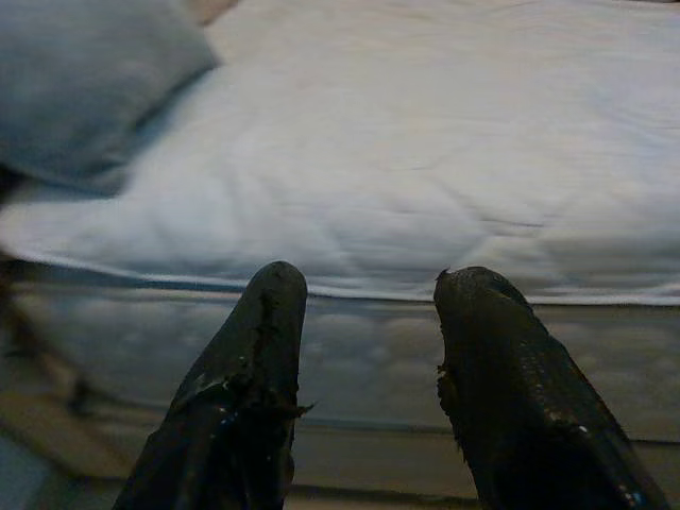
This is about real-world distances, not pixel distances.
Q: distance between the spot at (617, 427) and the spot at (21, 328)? 631 mm
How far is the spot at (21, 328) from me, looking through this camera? 522 mm
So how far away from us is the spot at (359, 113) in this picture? 549 mm
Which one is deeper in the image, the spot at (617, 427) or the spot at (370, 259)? the spot at (370, 259)
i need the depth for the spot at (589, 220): 394 mm
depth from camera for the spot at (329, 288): 442 mm
